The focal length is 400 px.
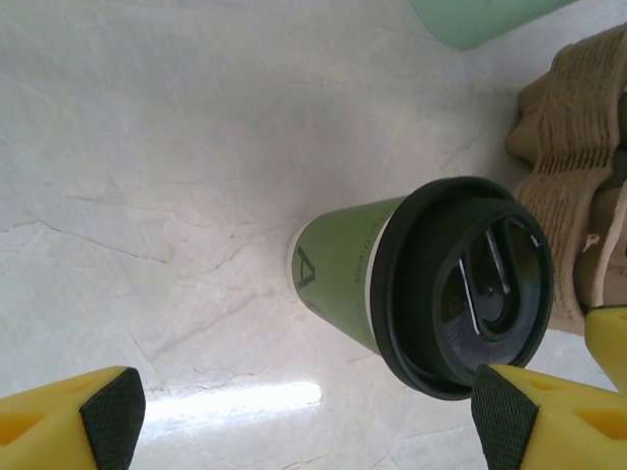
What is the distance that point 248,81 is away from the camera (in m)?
0.224

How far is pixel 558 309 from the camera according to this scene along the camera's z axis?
243mm

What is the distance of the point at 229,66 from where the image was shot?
0.218 meters

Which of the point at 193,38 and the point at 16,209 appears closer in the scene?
the point at 16,209

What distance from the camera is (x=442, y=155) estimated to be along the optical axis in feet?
0.984

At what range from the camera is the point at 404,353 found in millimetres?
142

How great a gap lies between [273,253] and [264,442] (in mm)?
114

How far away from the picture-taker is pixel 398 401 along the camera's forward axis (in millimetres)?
287

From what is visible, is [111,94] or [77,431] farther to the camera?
[111,94]

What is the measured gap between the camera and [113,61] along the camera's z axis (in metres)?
0.190

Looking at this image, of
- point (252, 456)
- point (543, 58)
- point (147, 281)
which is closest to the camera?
point (147, 281)

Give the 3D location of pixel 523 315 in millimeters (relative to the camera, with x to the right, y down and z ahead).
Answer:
(82, 32, 157)

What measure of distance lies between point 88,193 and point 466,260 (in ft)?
0.559

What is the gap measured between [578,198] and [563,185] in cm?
1.6

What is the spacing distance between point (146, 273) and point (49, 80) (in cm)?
10.0

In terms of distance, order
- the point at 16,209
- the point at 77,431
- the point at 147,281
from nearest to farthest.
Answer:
the point at 77,431, the point at 16,209, the point at 147,281

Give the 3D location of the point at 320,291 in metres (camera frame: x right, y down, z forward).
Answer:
(0.003, 0.027, 0.195)

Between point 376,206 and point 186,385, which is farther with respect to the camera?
point 186,385

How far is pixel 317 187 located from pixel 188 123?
3.33 inches

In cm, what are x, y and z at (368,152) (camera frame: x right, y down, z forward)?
(3.6, -5.5, 26.6)

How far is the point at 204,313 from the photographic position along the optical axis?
21.6 centimetres

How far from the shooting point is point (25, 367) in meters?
0.177

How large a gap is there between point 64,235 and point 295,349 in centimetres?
14.2
